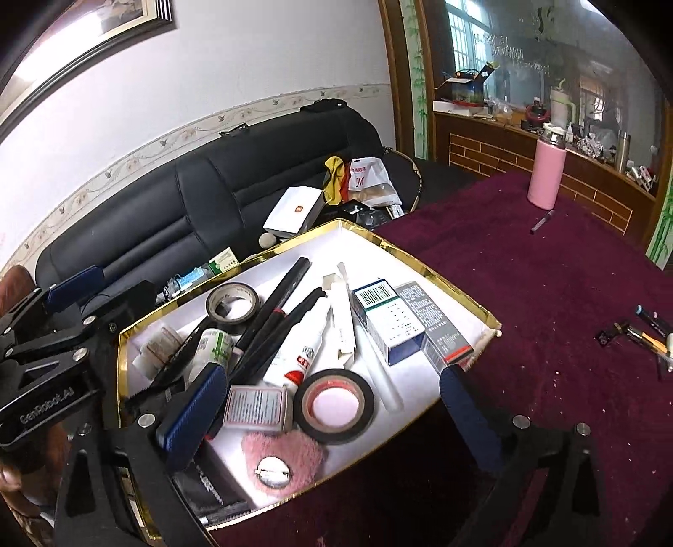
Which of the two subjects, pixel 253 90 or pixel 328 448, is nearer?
pixel 328 448

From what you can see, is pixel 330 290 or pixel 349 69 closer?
pixel 330 290

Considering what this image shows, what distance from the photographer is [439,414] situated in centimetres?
18.1

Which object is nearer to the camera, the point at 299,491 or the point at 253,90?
the point at 299,491

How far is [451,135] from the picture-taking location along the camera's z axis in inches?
41.38

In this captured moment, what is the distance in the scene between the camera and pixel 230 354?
22.6cm

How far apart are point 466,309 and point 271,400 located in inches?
7.00

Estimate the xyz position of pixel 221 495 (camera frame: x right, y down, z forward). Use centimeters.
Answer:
(-7.9, 14.5, 12.8)

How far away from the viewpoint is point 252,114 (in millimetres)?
1024

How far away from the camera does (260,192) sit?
0.994 metres

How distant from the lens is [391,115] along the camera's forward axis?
4.794 ft

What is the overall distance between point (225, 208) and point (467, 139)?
1164 millimetres

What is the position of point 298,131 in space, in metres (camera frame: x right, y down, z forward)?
(-0.155, -0.729, 1.019)

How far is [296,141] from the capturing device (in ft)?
3.342

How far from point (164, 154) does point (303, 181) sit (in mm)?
680

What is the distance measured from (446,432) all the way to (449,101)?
4.554ft

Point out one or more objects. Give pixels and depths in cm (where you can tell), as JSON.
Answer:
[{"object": "maroon tablecloth", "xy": [567, 269]}, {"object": "white tray", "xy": [403, 250]}, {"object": "red core", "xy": [334, 406], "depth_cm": 19.2}]

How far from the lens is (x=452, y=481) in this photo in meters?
0.139
